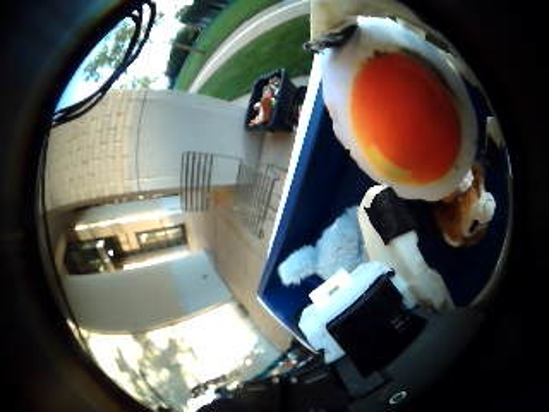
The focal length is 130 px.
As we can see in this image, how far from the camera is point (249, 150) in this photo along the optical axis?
129.9 cm

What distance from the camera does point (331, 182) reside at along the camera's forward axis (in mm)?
151

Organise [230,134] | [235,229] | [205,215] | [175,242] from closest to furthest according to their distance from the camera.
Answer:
[230,134], [235,229], [205,215], [175,242]

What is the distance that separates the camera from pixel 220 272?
3056 millimetres

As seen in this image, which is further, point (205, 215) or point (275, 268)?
point (205, 215)

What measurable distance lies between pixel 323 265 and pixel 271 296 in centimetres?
11.5

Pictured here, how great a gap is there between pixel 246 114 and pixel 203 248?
4.250 metres

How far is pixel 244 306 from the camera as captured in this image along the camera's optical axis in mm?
2380

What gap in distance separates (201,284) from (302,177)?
3.951 metres

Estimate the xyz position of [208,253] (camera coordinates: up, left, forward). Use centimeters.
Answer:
(-154.0, 195.6, 356.3)

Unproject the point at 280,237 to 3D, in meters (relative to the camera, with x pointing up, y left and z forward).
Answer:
(-0.038, -0.008, 0.137)

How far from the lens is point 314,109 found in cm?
9.6

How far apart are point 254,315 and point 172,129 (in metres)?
3.185

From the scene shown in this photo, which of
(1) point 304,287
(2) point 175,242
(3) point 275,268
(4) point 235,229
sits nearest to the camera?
(3) point 275,268

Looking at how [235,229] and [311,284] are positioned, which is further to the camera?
[235,229]

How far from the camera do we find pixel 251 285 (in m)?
1.971

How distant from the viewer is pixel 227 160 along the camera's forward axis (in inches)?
45.67

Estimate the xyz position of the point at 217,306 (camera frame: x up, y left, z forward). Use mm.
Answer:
(-2442, 1309, 2382)

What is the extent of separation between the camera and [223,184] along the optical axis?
48.31 inches

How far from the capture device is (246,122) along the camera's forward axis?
1.122 metres

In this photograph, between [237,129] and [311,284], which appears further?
[237,129]

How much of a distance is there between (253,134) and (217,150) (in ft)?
1.387

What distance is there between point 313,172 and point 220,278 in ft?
12.986
